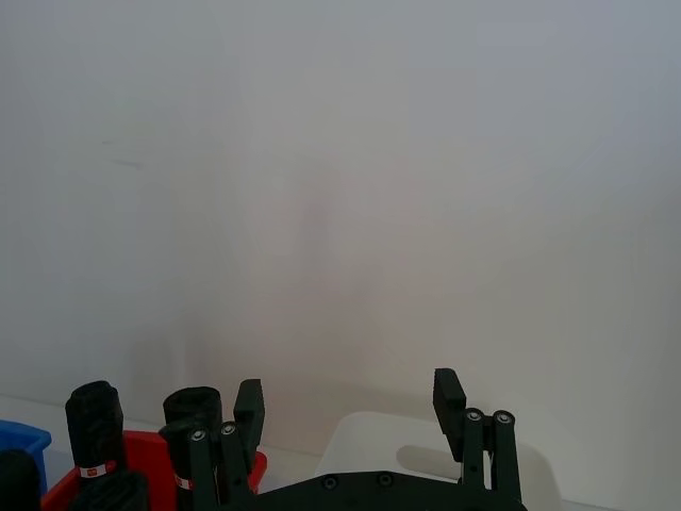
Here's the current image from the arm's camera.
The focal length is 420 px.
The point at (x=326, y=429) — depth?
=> 519 mm
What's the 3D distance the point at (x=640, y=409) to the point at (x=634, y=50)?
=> 345 mm
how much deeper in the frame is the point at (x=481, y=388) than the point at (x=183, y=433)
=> 119 mm
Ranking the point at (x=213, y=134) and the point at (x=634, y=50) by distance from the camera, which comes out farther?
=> the point at (x=213, y=134)
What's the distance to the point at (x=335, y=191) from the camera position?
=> 440 mm
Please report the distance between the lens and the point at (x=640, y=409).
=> 426 mm
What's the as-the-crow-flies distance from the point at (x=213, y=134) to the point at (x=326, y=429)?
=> 373 mm
